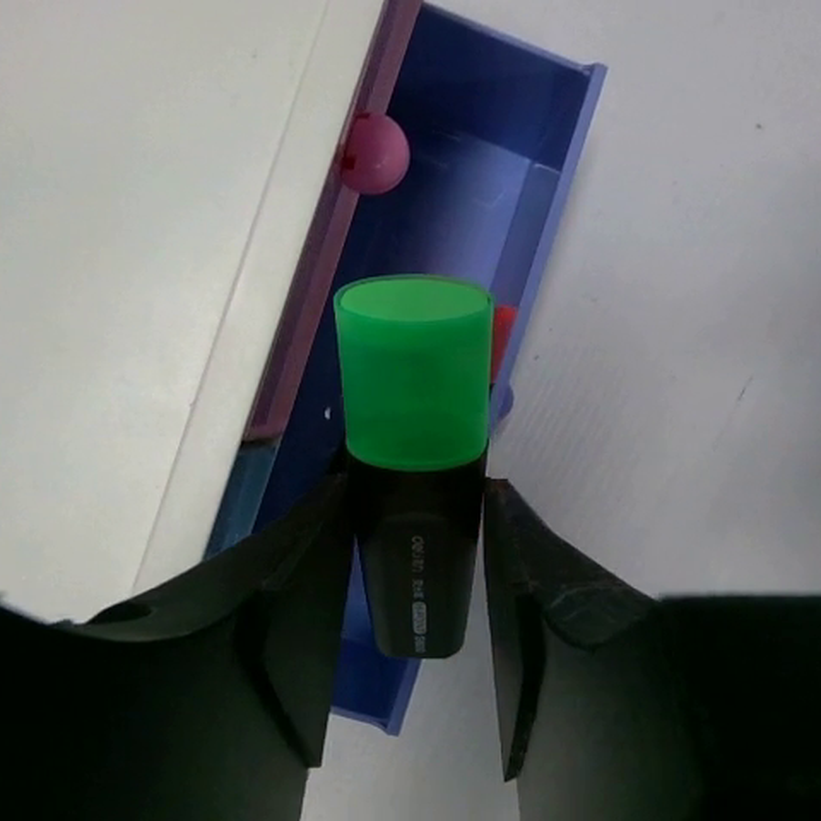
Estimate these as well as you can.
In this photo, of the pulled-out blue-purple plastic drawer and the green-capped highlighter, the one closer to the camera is the green-capped highlighter.
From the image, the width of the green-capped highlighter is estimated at three centimetres.
